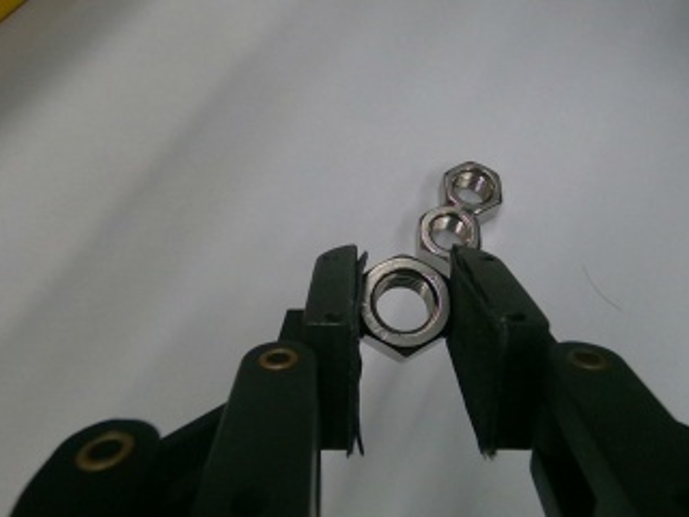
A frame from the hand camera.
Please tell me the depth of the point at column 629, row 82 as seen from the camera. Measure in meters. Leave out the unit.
0.197

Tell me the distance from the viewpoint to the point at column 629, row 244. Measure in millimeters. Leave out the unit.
166

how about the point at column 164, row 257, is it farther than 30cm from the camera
nope

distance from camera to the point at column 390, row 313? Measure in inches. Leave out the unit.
6.1

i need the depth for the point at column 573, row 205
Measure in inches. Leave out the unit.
6.8

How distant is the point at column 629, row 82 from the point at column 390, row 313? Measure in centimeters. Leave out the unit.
14.9

